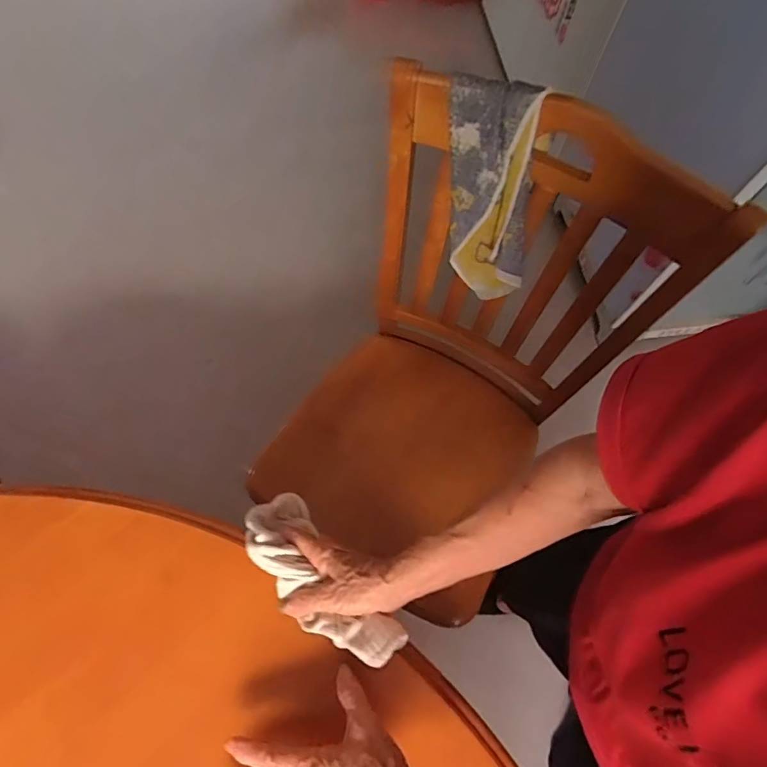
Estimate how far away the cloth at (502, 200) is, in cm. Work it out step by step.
Edge pixels: (512, 81), (477, 298)
True span ≈ 27.9 cm
Span in the image = √((512 - 477)² + (298 - 81)²) = 220 px
Focal length ≈ 490 px
Depth = focal length × true span / span in the image = 490 × 27.9 / 220 = 62.1 cm
